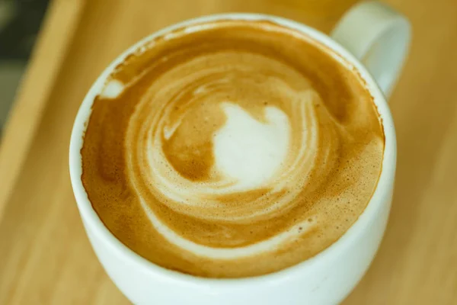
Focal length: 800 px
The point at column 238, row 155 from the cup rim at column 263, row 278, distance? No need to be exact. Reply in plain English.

The point at column 238, row 155 and the cup rim at column 263, row 278 sit about 4 centimeters from each other.

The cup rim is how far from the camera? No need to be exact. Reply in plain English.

The z-distance from the camera to the cup rim is 21 centimeters.

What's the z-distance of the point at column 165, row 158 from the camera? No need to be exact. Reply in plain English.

Looking through the camera, the point at column 165, row 158 is about 24 centimeters away.

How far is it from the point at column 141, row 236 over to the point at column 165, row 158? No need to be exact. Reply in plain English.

The point at column 165, row 158 lies at a distance from the point at column 141, row 236 of about 3 centimeters.

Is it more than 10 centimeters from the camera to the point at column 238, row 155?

yes

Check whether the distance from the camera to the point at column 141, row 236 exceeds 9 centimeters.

yes

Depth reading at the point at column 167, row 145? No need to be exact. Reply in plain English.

The camera sees the point at column 167, row 145 at a depth of 24 centimeters.

